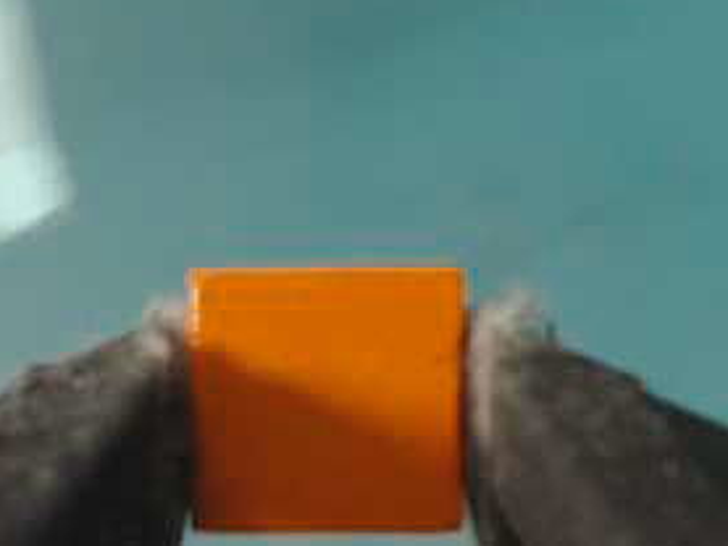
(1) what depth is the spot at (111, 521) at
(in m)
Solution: About 0.115 metres from the camera.
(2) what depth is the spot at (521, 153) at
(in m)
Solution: About 0.305 metres from the camera.
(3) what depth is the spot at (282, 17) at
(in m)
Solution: About 0.308 metres from the camera.
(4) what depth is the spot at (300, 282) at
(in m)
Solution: About 0.140 metres from the camera.
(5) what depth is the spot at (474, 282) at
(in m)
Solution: About 0.303 metres from the camera.
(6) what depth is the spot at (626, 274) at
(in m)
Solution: About 0.302 metres from the camera.
